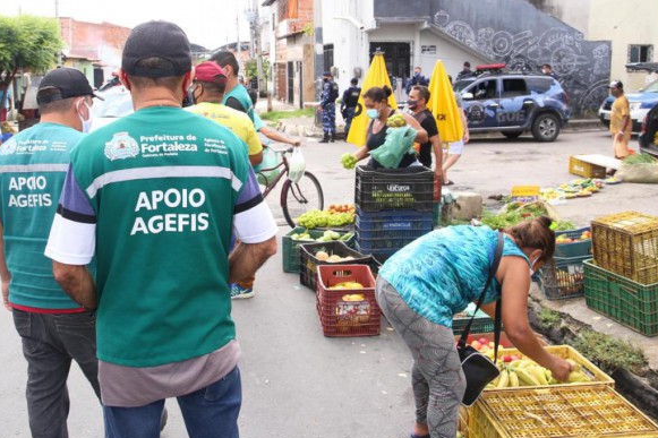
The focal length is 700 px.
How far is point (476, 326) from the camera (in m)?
5.223
